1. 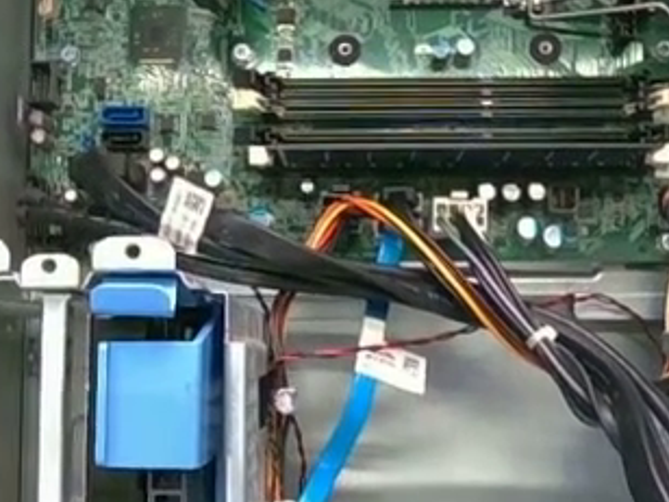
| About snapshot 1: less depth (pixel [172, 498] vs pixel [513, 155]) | Pixel [172, 498]. |
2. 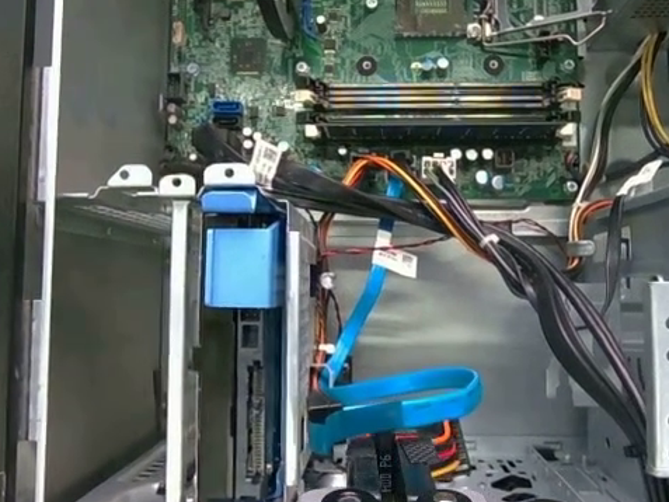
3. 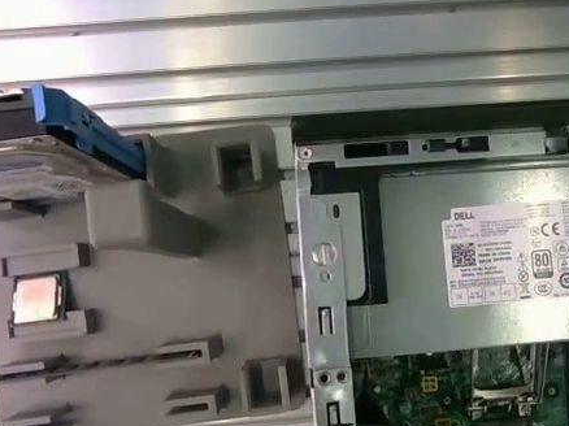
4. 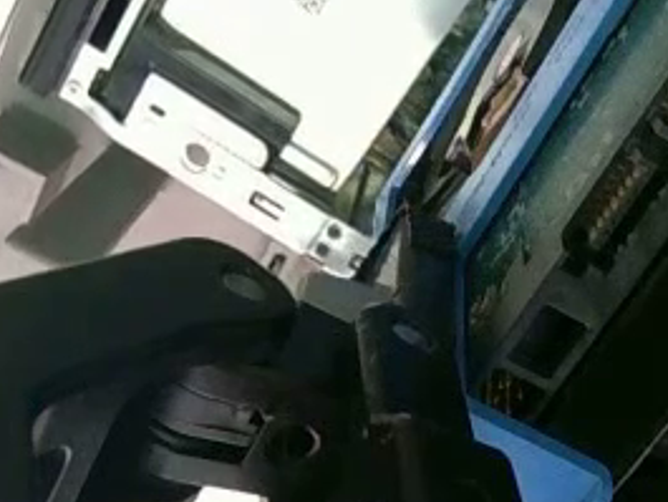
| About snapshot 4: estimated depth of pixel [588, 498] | 4.9 inches. |
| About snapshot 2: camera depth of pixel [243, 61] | 13.4 inches. |
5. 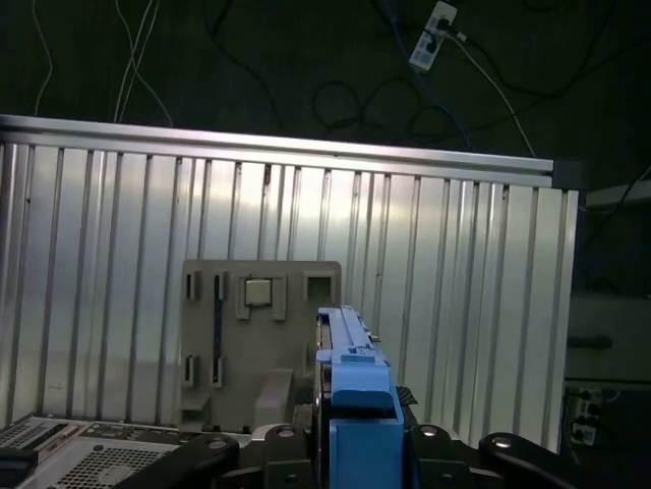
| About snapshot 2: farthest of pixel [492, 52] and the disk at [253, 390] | Pixel [492, 52]. |
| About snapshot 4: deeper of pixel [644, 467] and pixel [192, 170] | Pixel [192, 170]. |
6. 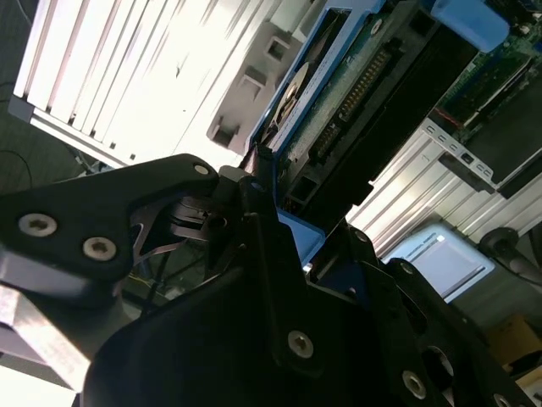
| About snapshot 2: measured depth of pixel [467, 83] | 12.6 inches. |
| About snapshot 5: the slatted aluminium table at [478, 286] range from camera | 21.1 inches. |
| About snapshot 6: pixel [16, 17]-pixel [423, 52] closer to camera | Pixel [423, 52]. |
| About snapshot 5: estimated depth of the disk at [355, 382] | 4.9 inches. |
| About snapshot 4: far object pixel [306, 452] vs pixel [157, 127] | Pixel [157, 127]. |
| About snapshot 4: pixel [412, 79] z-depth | 12.7 inches. |
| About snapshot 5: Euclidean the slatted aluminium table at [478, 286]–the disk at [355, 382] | 18.0 inches. |
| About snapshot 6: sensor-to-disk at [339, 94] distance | 4.9 inches. |
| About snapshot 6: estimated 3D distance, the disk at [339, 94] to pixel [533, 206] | 30.6 inches. |
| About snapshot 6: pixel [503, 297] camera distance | 79.2 inches. |
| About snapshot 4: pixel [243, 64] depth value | 12.9 inches. |
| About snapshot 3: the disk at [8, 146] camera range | 9.5 inches. |
